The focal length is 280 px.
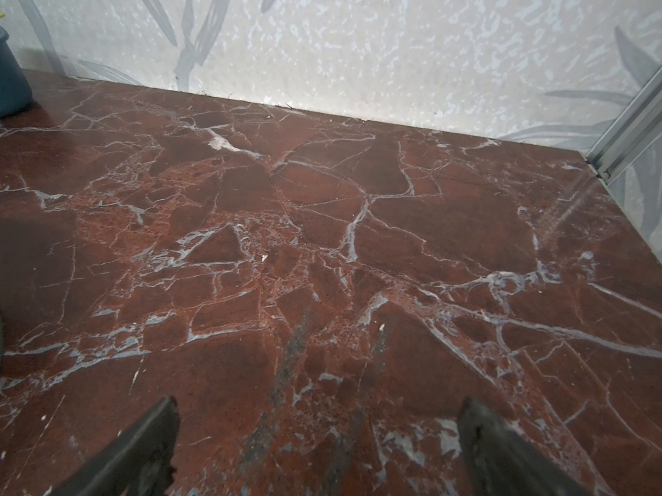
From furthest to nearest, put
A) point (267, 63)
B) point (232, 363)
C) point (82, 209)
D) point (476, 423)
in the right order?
point (267, 63) → point (82, 209) → point (232, 363) → point (476, 423)

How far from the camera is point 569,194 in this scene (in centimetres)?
31.8

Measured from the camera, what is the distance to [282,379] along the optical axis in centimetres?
16.8

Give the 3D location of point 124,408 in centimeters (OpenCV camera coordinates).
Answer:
(-11.5, 8.4, 14.9)

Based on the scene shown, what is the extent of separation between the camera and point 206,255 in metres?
0.22

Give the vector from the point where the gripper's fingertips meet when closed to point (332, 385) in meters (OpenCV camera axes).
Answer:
(0.007, 0.027, 0.076)

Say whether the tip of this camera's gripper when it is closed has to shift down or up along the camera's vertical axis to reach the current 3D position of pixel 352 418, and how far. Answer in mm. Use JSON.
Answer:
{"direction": "down", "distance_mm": 40}

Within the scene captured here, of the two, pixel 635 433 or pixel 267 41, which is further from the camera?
pixel 267 41

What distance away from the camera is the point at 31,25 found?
1.234ft

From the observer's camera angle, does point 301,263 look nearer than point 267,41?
Yes

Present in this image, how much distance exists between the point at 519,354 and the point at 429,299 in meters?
0.07

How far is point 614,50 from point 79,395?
57.5 cm

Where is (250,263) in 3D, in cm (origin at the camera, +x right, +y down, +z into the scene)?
(-6.4, 1.2, 21.7)

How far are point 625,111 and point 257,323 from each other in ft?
1.63

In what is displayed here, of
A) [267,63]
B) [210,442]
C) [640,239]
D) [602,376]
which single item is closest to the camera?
[210,442]

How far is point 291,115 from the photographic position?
364 millimetres

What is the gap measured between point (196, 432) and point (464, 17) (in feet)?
1.46

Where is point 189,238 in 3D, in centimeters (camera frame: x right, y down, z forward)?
(-11.8, -0.7, 22.5)

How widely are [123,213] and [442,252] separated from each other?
0.912 ft

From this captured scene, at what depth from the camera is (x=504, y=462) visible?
2.89 inches

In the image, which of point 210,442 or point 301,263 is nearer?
point 210,442

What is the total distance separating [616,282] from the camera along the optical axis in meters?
0.25

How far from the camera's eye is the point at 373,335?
19.2 cm

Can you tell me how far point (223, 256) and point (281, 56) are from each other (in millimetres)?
294

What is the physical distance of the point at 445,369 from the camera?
18.4 cm

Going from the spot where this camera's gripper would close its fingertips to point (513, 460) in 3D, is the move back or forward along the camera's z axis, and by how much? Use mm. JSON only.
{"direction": "back", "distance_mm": 24}

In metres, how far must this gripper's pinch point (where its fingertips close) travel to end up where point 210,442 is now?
0.09
